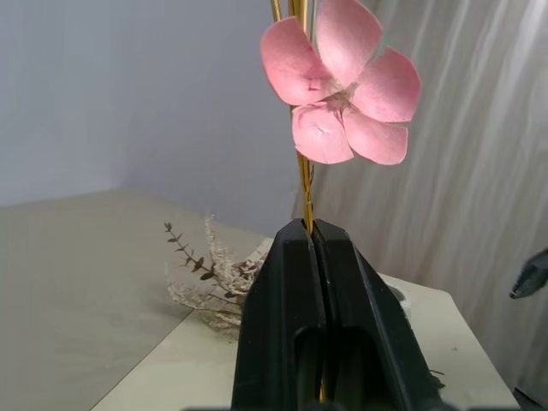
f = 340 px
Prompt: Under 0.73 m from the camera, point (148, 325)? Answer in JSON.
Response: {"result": true}

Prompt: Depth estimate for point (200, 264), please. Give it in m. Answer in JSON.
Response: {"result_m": 0.386}

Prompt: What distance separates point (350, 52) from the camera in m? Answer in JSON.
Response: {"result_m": 0.091}

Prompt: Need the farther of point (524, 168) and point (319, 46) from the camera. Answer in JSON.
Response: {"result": "point (524, 168)"}

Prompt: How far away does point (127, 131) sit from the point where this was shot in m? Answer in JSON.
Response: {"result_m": 0.801}

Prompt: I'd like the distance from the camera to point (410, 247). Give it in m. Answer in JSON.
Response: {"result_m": 1.342}

